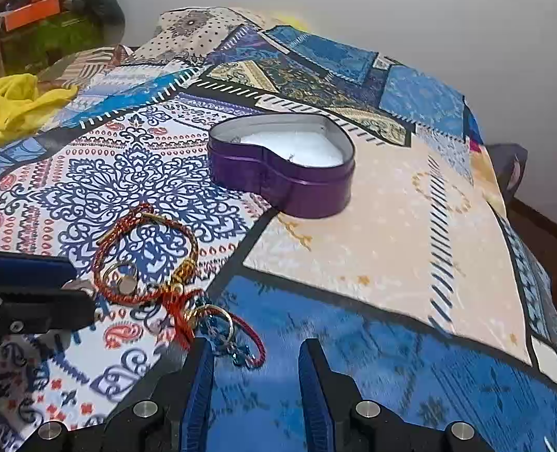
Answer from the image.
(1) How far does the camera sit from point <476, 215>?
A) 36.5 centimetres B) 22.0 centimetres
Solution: B)
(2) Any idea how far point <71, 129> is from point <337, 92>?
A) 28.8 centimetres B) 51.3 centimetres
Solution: A)
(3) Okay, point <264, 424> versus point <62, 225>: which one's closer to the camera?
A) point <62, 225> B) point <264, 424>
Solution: B)
